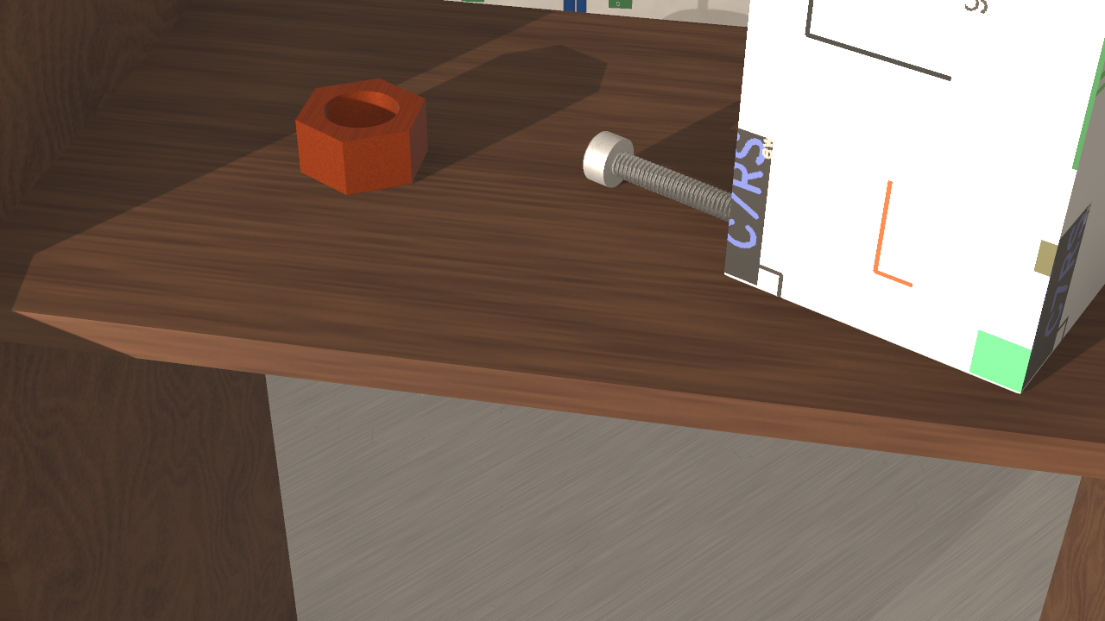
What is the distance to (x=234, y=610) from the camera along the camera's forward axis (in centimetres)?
50.2

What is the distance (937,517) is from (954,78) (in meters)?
0.42

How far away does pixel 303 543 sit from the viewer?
2.052 ft

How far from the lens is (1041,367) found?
0.28 m

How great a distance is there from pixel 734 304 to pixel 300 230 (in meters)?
0.09

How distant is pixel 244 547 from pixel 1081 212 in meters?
0.33

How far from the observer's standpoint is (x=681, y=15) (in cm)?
276.6

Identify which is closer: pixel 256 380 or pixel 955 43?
pixel 955 43

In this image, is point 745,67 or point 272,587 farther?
point 272,587

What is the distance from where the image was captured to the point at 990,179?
259mm

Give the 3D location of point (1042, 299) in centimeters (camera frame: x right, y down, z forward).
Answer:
(8.6, -0.2, 26.5)

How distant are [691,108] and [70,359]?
16.1 centimetres

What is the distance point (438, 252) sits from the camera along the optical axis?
0.31 metres

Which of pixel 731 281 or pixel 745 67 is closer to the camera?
pixel 745 67

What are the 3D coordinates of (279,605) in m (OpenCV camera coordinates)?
(-0.100, 0.108, 0.552)

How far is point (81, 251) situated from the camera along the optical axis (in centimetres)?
31.3

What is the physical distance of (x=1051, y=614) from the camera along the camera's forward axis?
49.1 centimetres

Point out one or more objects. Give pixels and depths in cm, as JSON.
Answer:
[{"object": "nut", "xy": [362, 148], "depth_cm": 32.5}]
